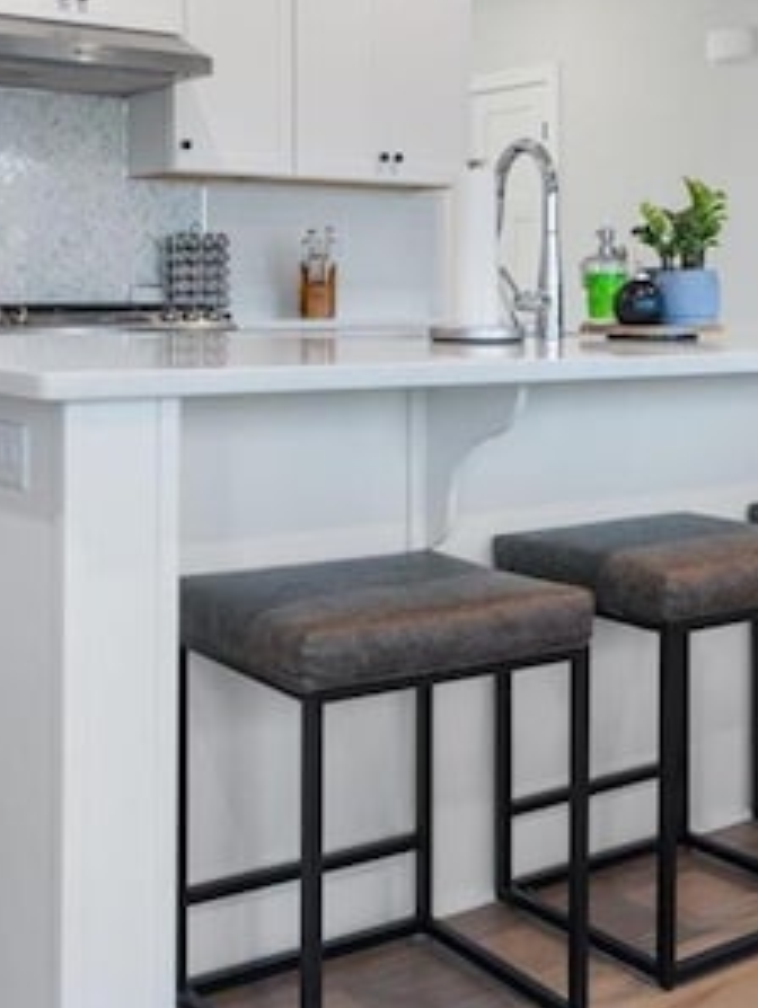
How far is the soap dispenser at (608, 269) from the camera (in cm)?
314.3
